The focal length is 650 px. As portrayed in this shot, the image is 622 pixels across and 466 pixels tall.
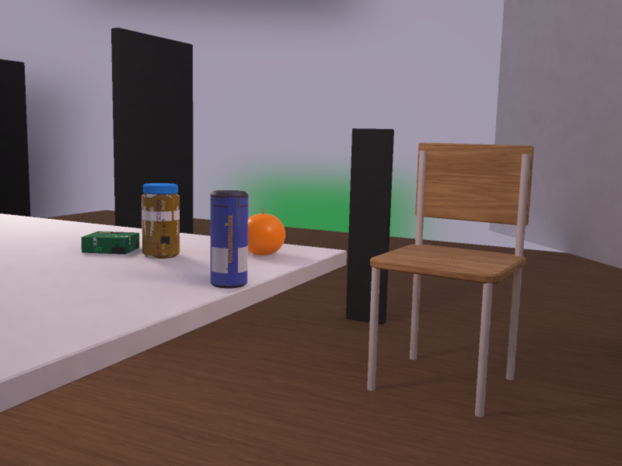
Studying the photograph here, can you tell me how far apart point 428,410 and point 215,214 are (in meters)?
1.431

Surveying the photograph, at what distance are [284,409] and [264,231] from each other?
1102mm

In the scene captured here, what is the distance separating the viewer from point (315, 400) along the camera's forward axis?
2152mm

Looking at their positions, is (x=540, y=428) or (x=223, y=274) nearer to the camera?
(x=223, y=274)

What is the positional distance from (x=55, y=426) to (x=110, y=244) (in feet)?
3.392

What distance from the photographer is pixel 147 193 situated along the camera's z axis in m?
1.097

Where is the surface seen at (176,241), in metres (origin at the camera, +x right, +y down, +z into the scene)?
(-0.232, 0.014, 1.119)

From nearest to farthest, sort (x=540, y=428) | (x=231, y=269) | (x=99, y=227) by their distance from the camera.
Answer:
(x=231, y=269), (x=99, y=227), (x=540, y=428)

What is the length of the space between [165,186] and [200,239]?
0.246 meters

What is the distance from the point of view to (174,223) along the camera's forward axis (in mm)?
1111

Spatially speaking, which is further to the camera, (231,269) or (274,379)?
(274,379)

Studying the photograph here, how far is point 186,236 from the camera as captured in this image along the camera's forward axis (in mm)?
1357

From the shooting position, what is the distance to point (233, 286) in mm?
909

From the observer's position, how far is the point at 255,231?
3.703 ft

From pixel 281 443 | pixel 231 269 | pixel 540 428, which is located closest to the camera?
pixel 231 269

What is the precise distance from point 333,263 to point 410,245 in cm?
133.7

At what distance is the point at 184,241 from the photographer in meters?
1.289

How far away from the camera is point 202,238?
4.371ft

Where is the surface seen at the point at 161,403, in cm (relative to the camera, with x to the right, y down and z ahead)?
(-48.2, 55.0, 209.7)

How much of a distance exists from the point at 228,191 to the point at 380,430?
1.259 metres

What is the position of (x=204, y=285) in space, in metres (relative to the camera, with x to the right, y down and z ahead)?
(-0.151, 0.075, 0.925)

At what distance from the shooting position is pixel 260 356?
2560mm
